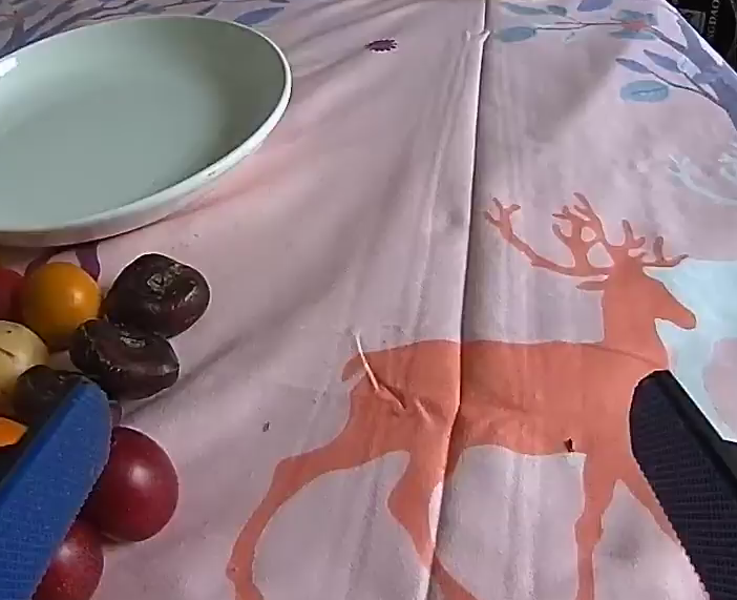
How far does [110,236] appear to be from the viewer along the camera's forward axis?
322mm

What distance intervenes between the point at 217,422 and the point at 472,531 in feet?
0.35

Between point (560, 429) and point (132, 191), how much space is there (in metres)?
0.26

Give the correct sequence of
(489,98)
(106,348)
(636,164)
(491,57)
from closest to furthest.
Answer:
1. (106,348)
2. (636,164)
3. (489,98)
4. (491,57)

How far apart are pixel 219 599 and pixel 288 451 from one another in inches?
2.61

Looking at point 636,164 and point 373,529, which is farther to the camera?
point 636,164

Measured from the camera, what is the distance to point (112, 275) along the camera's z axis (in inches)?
12.12

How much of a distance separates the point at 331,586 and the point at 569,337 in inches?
5.89

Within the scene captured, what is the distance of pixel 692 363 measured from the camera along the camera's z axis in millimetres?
263

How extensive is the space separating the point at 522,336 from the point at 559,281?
0.138 ft

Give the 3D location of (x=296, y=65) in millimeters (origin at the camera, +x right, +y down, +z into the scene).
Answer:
(-55, -176, 466)

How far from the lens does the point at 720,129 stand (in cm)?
38.7

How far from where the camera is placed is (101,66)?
44.1cm

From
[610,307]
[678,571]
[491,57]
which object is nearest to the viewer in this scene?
[678,571]

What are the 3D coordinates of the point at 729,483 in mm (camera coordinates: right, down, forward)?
(49, 27, 76)

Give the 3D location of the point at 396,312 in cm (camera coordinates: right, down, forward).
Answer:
(1.2, 0.6, 29.1)

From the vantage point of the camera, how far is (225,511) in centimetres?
22.2

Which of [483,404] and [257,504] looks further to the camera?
[483,404]

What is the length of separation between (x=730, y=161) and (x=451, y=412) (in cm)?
26.3

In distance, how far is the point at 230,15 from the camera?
21.29 inches

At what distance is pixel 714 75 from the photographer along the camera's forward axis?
435 mm

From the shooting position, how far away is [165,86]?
0.43m

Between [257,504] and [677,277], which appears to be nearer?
[257,504]
